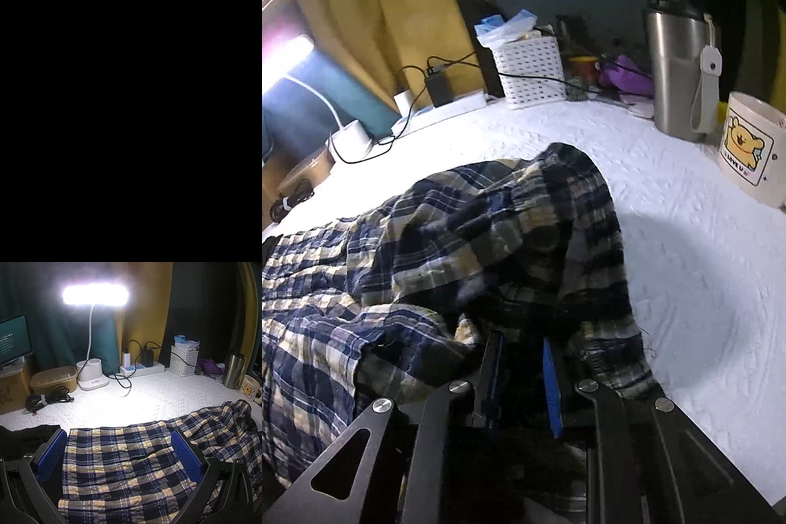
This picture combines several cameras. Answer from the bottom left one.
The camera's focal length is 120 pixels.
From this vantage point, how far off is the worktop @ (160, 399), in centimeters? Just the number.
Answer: 34.7
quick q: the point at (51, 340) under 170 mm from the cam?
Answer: no
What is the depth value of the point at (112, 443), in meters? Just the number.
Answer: 0.213
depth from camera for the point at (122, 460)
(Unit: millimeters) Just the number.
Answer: 184
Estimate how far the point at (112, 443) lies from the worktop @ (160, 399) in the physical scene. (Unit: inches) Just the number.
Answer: 7.6
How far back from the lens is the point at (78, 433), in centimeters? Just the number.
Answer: 22.1
